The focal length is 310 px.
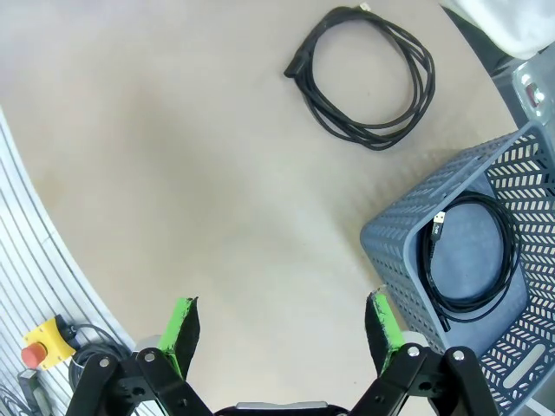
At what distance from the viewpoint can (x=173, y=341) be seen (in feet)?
0.336

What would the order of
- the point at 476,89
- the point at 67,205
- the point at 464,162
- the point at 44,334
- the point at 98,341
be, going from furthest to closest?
the point at 98,341 > the point at 44,334 > the point at 476,89 > the point at 67,205 > the point at 464,162

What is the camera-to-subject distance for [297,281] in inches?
13.42

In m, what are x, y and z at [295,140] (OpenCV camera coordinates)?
(0.019, -0.080, 0.333)

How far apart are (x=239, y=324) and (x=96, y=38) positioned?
15.55 inches

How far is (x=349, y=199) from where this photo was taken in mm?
342

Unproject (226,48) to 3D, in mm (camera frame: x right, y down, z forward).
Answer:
(-58, -191, 321)

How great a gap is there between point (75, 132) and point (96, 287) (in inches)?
7.34

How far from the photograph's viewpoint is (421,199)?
27.5cm

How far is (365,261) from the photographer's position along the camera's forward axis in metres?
0.346

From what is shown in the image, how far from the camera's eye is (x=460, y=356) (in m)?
0.082

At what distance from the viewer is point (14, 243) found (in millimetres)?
430

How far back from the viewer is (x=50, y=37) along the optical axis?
0.296 m

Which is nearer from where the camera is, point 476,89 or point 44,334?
point 476,89

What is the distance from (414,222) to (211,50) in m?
0.282

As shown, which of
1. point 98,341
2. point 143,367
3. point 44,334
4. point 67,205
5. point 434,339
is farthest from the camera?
point 98,341

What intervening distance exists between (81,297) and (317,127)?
45.7 cm

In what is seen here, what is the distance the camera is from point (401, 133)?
1.073 ft

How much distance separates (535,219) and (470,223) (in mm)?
93

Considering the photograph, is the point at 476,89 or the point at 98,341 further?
the point at 98,341

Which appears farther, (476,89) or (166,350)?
(476,89)

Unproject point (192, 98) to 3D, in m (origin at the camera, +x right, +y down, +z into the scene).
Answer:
(-0.093, -0.128, 0.321)

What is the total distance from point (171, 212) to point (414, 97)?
312 mm
